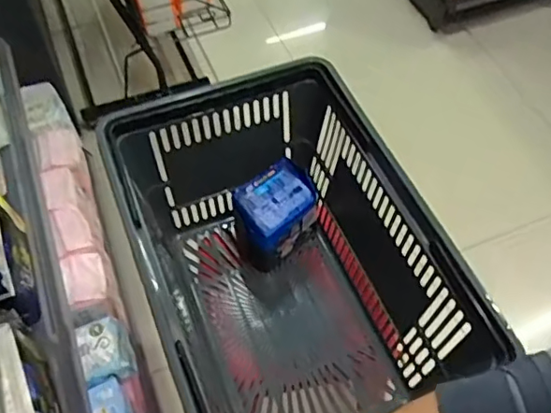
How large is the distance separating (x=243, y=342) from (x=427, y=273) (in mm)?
298

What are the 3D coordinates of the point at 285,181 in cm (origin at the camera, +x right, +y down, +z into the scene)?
(1.5, -3.5, 79.2)

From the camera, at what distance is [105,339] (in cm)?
88.6

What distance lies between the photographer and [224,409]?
2.406ft

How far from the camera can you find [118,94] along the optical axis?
1583 millimetres

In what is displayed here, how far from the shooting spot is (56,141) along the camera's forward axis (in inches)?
42.37

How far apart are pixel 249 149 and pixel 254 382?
0.33 m

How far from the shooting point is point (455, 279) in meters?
0.58

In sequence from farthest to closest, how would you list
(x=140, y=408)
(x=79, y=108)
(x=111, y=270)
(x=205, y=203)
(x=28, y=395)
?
(x=79, y=108) → (x=111, y=270) → (x=140, y=408) → (x=205, y=203) → (x=28, y=395)

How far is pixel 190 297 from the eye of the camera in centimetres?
80.5

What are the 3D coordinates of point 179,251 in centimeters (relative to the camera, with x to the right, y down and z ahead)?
(-14.5, 6.8, 83.8)

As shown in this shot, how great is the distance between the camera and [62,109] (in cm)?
112.2

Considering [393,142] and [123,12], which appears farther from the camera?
[393,142]

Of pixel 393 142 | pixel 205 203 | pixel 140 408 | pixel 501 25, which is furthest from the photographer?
pixel 393 142

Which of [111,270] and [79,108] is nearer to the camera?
[111,270]

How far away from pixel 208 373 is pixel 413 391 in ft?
0.91

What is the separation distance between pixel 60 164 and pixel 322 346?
60.2 centimetres

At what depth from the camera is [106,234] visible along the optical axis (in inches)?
44.03

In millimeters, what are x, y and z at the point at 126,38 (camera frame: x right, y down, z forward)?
(-454, -513, 1698)

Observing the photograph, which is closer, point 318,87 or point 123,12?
point 318,87

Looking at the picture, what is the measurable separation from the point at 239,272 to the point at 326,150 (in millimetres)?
223

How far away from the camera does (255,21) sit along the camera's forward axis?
1.78 meters

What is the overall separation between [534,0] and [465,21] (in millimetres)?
198
